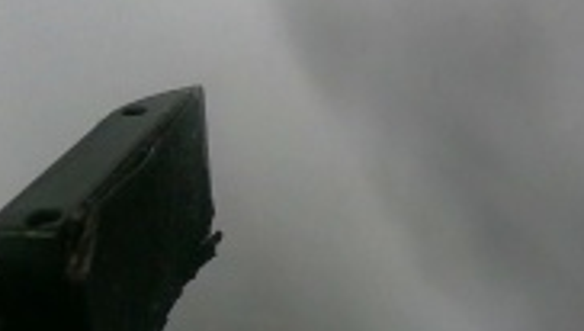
The depth of pixel column 107, row 78 is 156mm.
Pixel column 303, row 200 lies at roughly 159mm from the camera.
The z-distance from the camera to pixel column 110, row 53 is 153mm.
The vector from pixel column 36, row 306 to pixel column 210, row 62 has a length of 90mm.
The z-distance from the camera to pixel column 4, row 46 is 157mm.
